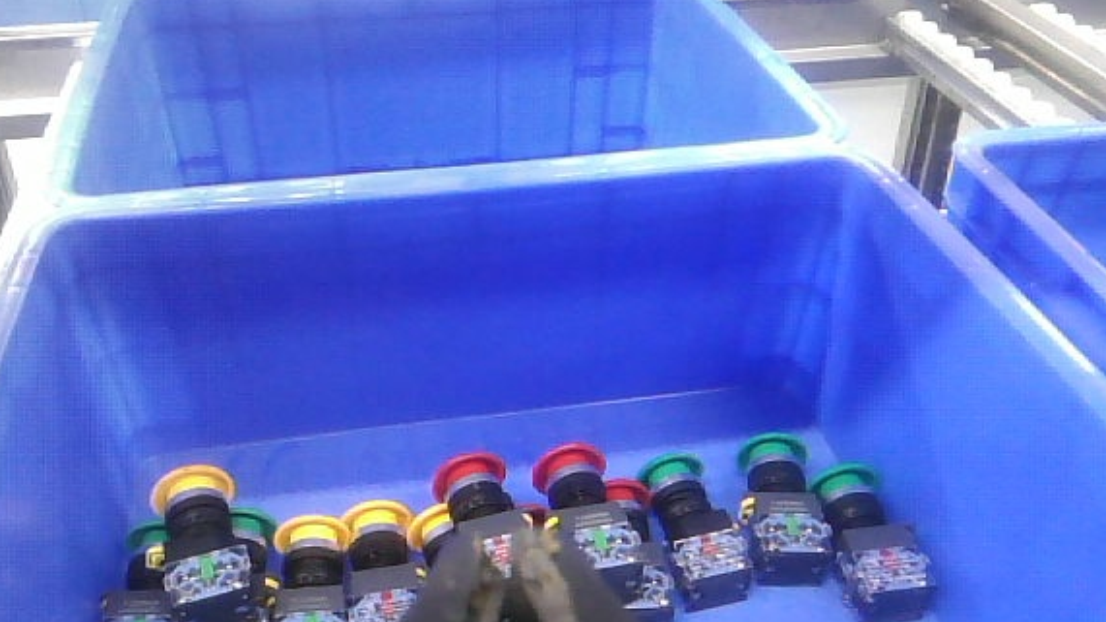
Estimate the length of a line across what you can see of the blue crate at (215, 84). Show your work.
Actual size ~ 43.0 cm
Opposite edges: (72, 97), (771, 51)
Size in the image = sqrt((771 - 72)**2 + (97 - 51)**2) = 701 px
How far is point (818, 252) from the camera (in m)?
0.529
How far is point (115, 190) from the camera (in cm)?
57.0
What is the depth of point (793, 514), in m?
0.480
